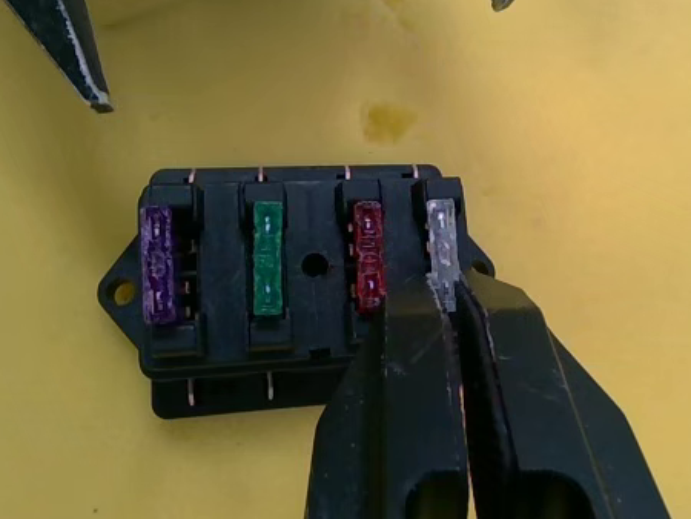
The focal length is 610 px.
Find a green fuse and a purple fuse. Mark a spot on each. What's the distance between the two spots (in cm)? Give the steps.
Green fuse: at (266, 260), depth ≈ 12.1 cm
Purple fuse: at (158, 266), depth ≈ 11.6 cm
Difference in the image plane ≈ 2.0 cm
Depth difference = 12.1 − 11.6 = 0.5 cm
Straight-line distance = √(difference in the image plane² + depth difference²) = √(2.0² + 0.5²) = 2.1 cm
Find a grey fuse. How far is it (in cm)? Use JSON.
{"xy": [439, 251], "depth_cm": 11.3}
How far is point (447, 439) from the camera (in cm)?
6.1
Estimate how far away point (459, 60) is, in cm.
16.1
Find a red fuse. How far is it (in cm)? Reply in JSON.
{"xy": [366, 257], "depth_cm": 11.8}
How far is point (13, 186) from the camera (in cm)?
13.2
